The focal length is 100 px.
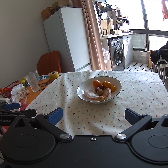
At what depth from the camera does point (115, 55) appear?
6.132 ft

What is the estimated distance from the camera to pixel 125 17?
2103mm

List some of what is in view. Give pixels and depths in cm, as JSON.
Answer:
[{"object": "white bowl", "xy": [118, 83], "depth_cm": 43.2}]

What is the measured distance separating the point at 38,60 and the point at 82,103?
129.4cm

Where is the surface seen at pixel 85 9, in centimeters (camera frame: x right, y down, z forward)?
(-0.2, -108.3, 108.5)

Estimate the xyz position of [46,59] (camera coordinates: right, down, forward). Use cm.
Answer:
(-56.0, -36.3, 133.6)

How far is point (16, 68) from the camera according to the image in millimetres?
1138

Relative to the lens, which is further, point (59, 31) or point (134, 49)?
point (134, 49)

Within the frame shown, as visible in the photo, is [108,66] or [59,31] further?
[108,66]

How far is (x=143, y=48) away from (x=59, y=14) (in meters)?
2.495

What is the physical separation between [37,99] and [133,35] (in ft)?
9.585

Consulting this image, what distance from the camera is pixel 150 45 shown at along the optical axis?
7.010ft

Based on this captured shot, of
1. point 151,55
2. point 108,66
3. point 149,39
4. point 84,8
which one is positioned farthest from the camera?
point 149,39

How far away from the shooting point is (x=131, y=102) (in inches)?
13.75

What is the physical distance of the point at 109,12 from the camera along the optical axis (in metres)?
2.274

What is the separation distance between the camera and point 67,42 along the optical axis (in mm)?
1094

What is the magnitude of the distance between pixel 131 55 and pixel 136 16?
124.1cm

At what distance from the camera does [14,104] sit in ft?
0.779
